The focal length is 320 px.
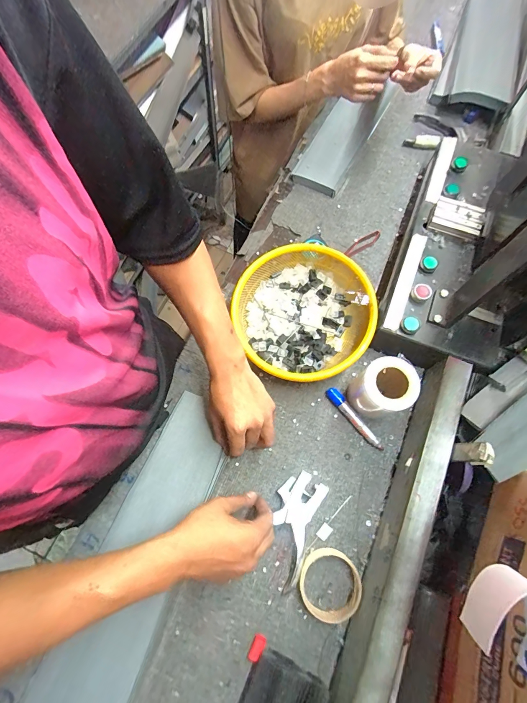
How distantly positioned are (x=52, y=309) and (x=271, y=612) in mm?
490

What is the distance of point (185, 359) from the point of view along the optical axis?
57.2 centimetres

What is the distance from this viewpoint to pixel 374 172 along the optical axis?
705 millimetres

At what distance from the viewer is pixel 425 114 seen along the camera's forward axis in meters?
0.73

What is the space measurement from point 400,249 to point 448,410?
0.32 m

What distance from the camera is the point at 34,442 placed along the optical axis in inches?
9.12

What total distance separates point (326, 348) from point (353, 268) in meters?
0.14

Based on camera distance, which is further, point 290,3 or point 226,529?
point 290,3

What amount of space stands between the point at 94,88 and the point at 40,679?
0.68m

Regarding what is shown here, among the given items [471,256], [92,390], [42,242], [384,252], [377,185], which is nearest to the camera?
[42,242]

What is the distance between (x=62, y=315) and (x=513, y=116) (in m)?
0.86

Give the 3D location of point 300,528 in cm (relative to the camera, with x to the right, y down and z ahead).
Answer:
(5.6, 26.6, 47.2)

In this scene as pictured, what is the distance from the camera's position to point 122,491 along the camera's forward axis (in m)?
0.50

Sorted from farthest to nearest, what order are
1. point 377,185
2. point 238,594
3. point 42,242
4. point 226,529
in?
1. point 377,185
2. point 238,594
3. point 226,529
4. point 42,242

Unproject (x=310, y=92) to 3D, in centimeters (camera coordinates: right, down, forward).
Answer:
(9.3, -51.2, 63.8)

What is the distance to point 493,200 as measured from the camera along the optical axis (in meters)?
0.53

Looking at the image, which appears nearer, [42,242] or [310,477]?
[42,242]

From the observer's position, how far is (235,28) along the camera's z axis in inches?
23.63

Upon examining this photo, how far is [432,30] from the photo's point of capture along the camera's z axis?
86.4cm

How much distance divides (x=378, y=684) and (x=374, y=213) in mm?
745

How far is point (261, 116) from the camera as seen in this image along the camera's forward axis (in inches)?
29.48

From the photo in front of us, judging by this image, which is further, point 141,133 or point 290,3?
point 290,3

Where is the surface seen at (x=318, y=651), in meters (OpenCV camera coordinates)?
(0.076, 0.416, 0.432)
